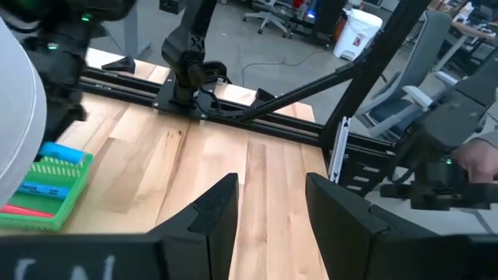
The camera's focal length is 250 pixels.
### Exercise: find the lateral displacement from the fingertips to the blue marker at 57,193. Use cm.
Left by 29.8 centimeters

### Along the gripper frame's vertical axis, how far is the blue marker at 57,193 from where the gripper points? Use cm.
Down by 14.2 centimeters

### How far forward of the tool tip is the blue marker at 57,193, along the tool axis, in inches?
Roughly 8.9 inches

